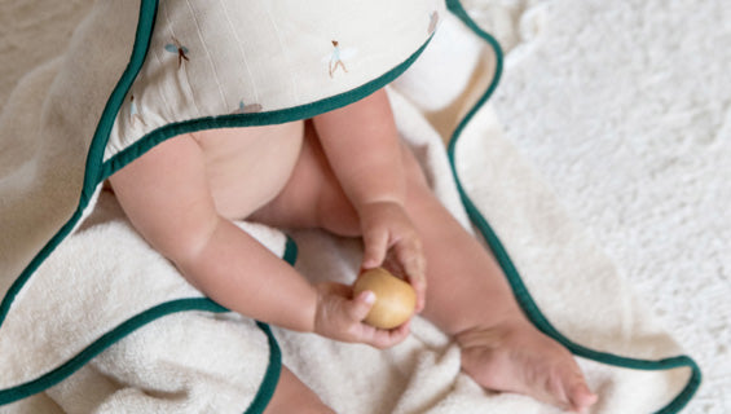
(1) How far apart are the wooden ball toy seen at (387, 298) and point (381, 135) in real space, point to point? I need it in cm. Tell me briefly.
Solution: About 15 centimeters, straight-line.
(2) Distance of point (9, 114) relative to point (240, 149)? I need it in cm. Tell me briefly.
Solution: roughly 17 centimeters
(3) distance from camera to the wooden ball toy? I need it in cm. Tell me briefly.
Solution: Approximately 86 centimeters.
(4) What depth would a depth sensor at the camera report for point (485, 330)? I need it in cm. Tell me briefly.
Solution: Estimated at 93 centimeters.
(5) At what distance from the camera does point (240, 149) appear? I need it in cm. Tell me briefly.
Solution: That's 88 centimeters.
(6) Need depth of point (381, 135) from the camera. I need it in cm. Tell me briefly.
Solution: Depth: 94 centimeters.
